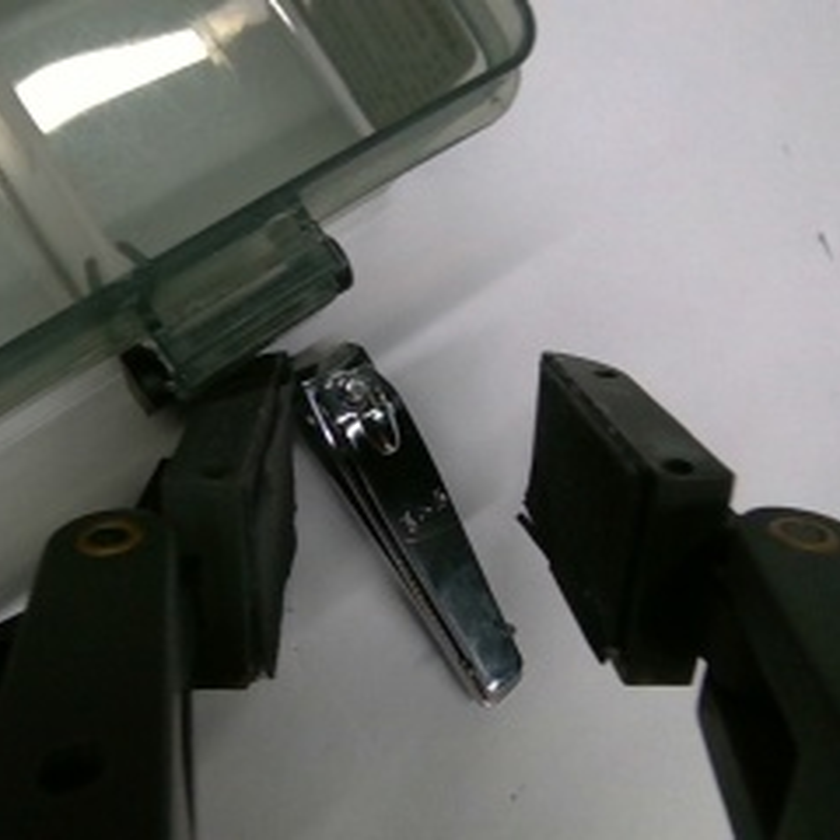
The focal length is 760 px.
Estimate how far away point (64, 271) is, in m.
0.102
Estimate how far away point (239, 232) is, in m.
0.068
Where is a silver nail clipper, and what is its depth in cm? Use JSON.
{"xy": [421, 540], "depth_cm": 10.9}
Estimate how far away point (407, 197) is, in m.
0.117
